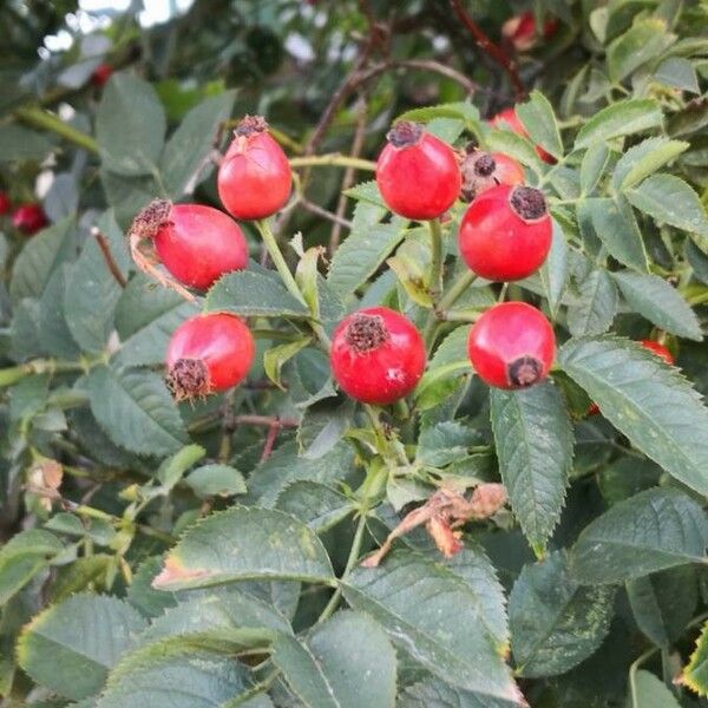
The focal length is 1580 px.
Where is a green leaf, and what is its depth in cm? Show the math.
Location: (246, 551)
Opposite edges: (165, 561), (321, 544)
Size in pixels = sqrt((321 - 165)^2 + (561 - 544)^2) = 157 px
Actual size ≈ 2.6 cm
Distance = focal length * actual size / size in pixels = 1580 * 2.6 / 157 = 26.2 cm
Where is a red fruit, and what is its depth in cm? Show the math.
Location: (192, 241)
Opposite edges: (138, 215), (244, 266)
Size in pixels = sqrt((244 - 138)^2 + (266 - 215)^2) = 118 px
Actual size ≈ 2.0 cm
Distance = focal length * actual size / size in pixels = 1580 * 2.0 / 118 = 26.8 cm
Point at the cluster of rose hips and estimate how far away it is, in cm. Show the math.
Location: (375, 329)
Opposite edges: (131, 241), (545, 255)
Size in pixels = sqrt((545 - 131)^2 + (255 - 241)^2) = 414 px
Actual size ≈ 6.9 cm
Distance = focal length * actual size / size in pixels = 1580 * 6.9 / 414 = 26.3 cm
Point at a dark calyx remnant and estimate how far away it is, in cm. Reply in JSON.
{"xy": [366, 333], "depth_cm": 25.4}
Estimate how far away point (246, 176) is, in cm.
27.4
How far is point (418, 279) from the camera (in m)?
0.28
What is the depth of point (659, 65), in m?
0.37
